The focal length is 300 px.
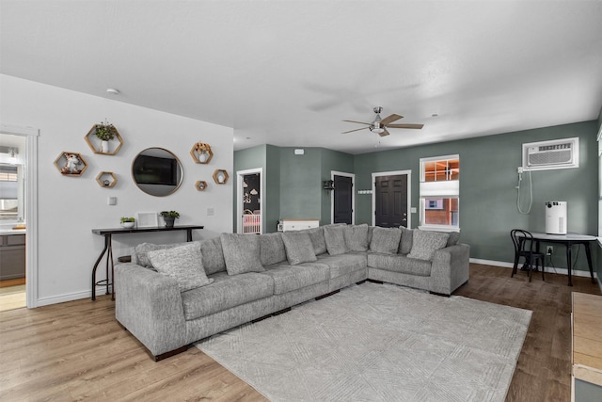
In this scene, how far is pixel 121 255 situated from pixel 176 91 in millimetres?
2399

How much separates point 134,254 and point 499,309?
4.04m

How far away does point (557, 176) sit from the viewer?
535 cm

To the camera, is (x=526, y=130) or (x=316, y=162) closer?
(x=526, y=130)

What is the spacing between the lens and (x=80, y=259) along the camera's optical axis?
3.88 metres

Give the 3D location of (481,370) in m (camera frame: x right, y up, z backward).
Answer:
(1.32, -1.24, -2.20)

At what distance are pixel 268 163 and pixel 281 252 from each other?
3.46 metres

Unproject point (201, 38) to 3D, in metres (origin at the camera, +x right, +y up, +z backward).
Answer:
(-0.86, 1.41, -2.59)

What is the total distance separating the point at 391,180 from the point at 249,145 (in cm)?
369

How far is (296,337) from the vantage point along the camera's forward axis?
2.71 meters

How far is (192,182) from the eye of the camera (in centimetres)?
504

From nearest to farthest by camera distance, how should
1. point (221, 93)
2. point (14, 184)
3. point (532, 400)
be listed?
1. point (532, 400)
2. point (221, 93)
3. point (14, 184)

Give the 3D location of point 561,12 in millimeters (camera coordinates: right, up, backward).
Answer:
(1920, 1389, -2211)

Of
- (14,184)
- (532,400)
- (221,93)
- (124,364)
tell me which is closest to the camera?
(532,400)

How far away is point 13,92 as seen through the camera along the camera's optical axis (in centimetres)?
342

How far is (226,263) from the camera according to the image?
131 inches

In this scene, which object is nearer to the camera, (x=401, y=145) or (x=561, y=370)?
(x=561, y=370)

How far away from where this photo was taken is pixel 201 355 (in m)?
2.42

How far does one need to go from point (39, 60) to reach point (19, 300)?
294cm

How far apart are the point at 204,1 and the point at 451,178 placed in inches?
244

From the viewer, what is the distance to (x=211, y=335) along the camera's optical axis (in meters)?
2.71

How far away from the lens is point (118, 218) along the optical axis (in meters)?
4.22

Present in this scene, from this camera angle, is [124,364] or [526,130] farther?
[526,130]
